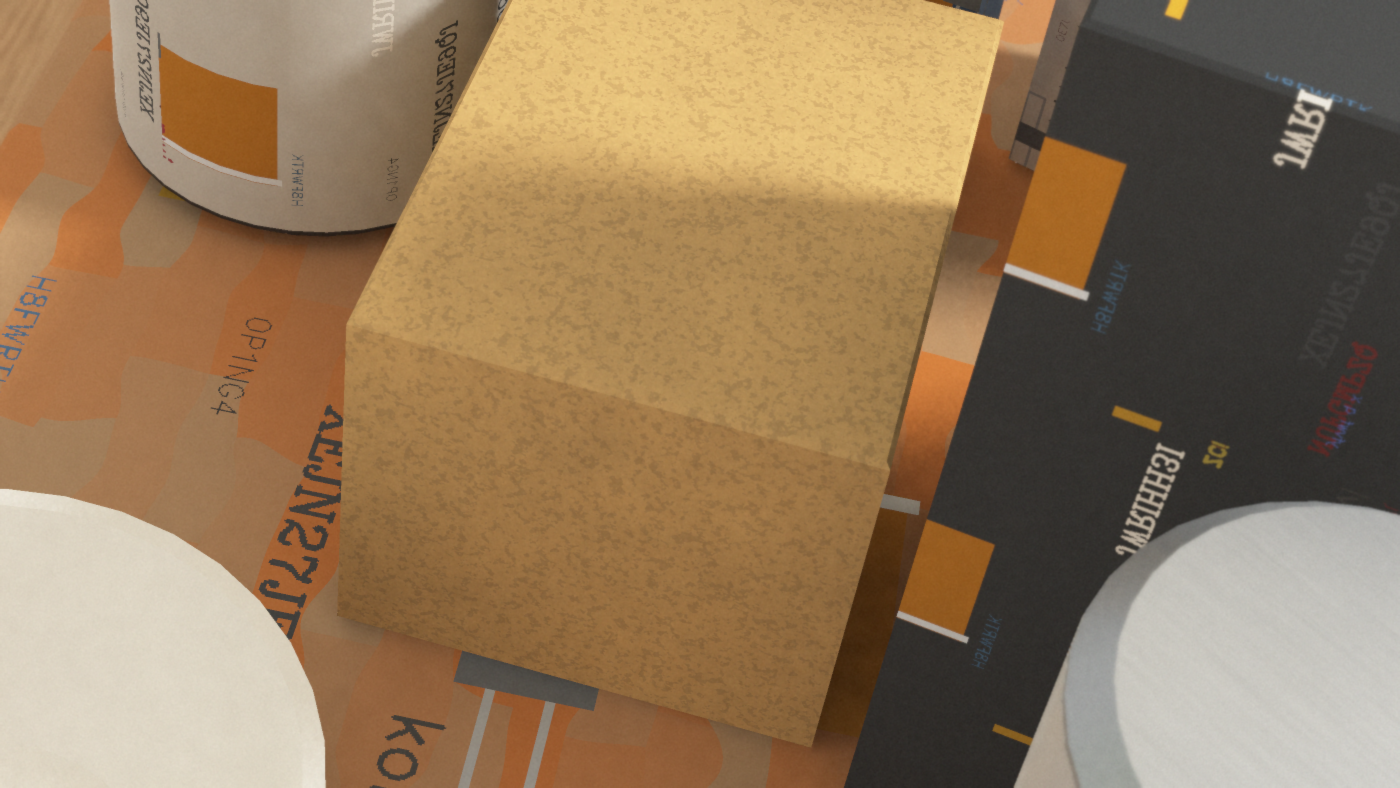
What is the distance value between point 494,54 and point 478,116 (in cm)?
1.5

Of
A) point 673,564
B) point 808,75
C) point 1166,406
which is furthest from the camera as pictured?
point 808,75

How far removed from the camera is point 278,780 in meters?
0.33

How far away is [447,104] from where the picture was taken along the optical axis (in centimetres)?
42.2

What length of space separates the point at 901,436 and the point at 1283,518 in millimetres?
171

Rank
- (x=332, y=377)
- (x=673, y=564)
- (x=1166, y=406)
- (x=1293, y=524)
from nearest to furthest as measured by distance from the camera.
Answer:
(x=1293, y=524)
(x=1166, y=406)
(x=673, y=564)
(x=332, y=377)

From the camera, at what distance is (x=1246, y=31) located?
26.1cm

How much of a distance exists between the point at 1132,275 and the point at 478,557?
0.402 feet

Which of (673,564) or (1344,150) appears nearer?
(1344,150)

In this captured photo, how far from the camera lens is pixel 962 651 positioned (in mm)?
335

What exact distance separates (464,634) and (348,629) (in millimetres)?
19

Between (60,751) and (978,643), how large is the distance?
5.31 inches

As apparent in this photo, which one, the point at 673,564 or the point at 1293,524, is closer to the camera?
the point at 1293,524

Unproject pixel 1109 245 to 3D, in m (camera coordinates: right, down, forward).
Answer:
(0.047, -0.017, 0.278)

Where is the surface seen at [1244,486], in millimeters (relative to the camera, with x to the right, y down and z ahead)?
(67, 11, 295)

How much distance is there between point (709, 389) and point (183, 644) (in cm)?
8.6

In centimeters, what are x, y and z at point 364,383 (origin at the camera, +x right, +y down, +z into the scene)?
(-4.7, -0.1, 33.9)

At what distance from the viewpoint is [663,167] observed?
1.183 ft

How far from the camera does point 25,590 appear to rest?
0.35m

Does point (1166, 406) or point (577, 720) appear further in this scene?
point (577, 720)

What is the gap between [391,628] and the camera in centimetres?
37.8

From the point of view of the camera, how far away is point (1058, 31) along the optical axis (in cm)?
45.2

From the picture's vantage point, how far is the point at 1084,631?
0.801ft
